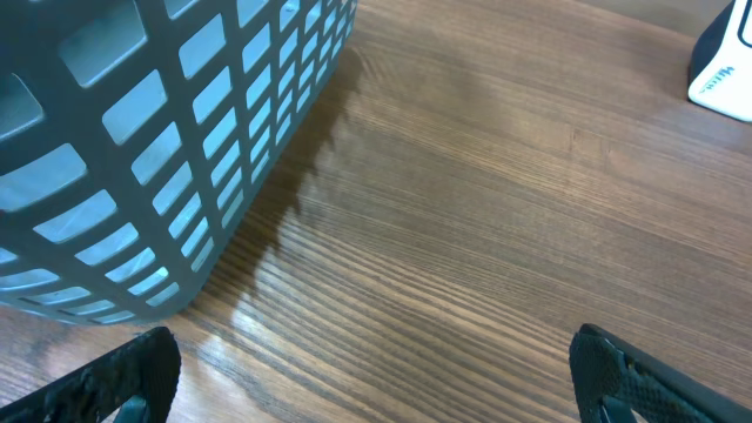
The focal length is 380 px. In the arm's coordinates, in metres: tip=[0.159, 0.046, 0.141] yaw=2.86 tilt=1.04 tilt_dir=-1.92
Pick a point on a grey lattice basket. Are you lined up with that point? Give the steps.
Grey lattice basket: pixel (98, 183)
Where the gripper would land if it went straight down: (341, 412)
Offset right in the image: about -0.085 m
Offset up in the image: about 0.047 m
Image right, in the arm's axes = (cos(yaw), sin(yaw)) = (cos(2.86), sin(2.86)) = (-0.961, 0.278)
Image up, in the arm's axes = (-sin(yaw), cos(yaw)) = (-0.278, -0.961)
Move = offset right * image right + offset up * image up = -0.085 * (-0.961, 0.278) + 0.047 * (-0.278, -0.961) = (0.069, -0.069) m
Goal = tip + move = (0.159, 0.046) + (0.069, -0.069) = (0.228, -0.023) m
Length of the move = sqrt(0.069^2 + (-0.069)^2) = 0.098 m
Lined up (within 0.02 m)? 0.098 >= 0.02, so no
